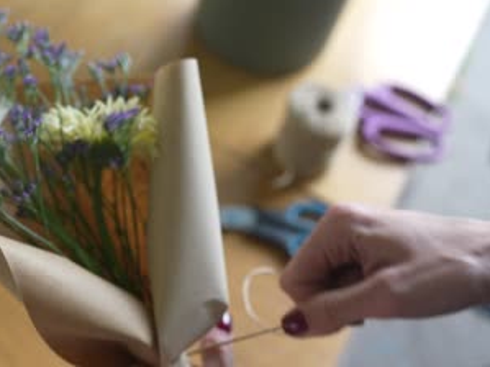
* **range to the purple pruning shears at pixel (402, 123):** 119 centimetres
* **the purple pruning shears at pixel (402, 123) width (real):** 8 centimetres
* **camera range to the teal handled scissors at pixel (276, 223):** 110 centimetres
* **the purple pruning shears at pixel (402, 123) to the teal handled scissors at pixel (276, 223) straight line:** 21 centimetres
